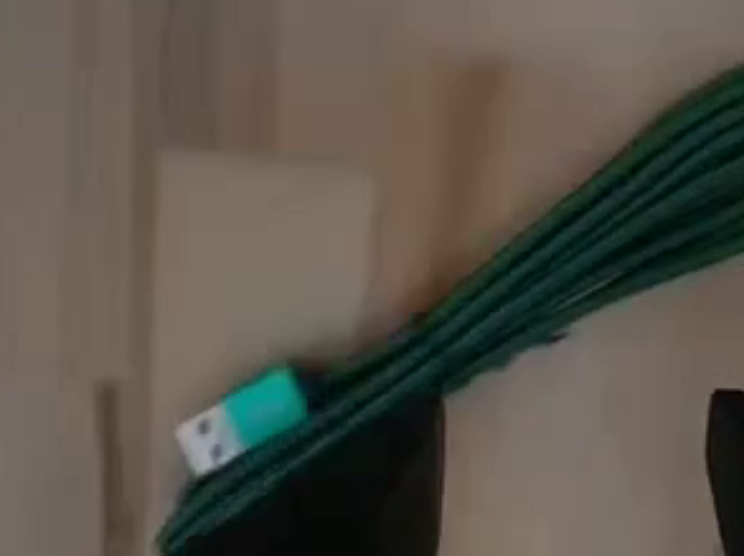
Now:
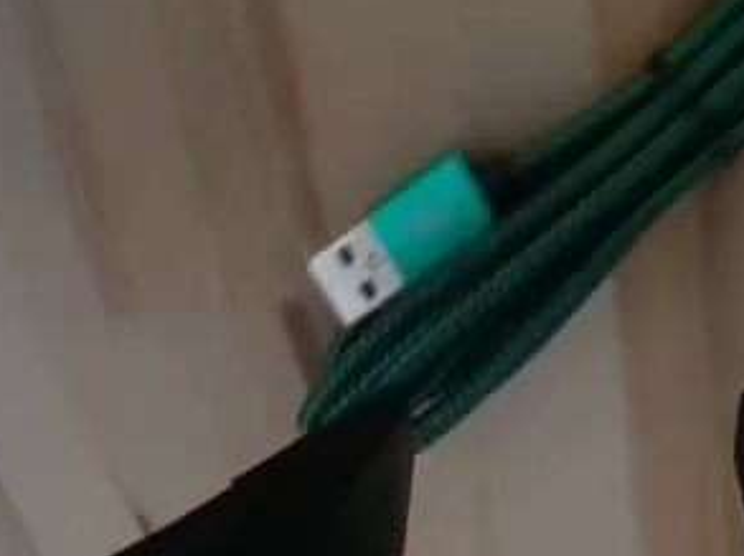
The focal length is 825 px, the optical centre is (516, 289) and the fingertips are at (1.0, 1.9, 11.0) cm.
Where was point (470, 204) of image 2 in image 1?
[293, 399]
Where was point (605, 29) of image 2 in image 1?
[372, 290]
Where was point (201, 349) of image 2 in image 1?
[24, 412]
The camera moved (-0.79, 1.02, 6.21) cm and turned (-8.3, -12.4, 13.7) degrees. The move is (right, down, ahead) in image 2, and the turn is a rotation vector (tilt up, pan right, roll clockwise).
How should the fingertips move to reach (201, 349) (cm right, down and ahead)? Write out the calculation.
Same point in image 1: (24, 412)
Lens distortion: small
Corrected for the turn = (24, 412) rotated by (8.3, 12.4, -13.7) degrees = (270, 367)
Disparity in x = 270 - 201 = 69 px
Pixels from centre = 270 - 516 = -246 px
Depth = (focal length × move right - pixels from centre × move ahead) / disparity = (825 × (-0.79) - (-246) × 6.21) / 69 = (-651.75 - (-1527.66)) / 69 = 875.91 / 69 = 12.7 cm
Right of the camera = (x - centre x) × depth / focal length = (201 - 516) × 12.7 / 825 = -4.8 cm
Down from the camera = (y - centre y) × depth / focal length = (349 - 289) × 12.7 / 825 = 0.9 cm
Offset = (right, down, depth) - fingertips = (-4.8, 0.9, 12.7) - (1.0, 1.9, 11.0) = (-5.8, -1.0, 1.7) cm
Between the fingers? no
